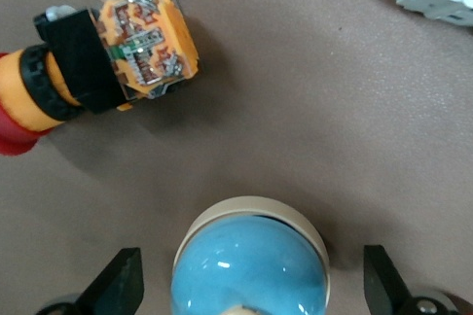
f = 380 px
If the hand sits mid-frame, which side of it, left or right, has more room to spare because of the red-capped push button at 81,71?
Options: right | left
right
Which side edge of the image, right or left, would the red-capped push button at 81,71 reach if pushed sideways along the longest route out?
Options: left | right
right
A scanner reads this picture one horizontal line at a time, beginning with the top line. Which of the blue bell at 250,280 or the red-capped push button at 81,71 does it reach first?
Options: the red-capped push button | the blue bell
the red-capped push button
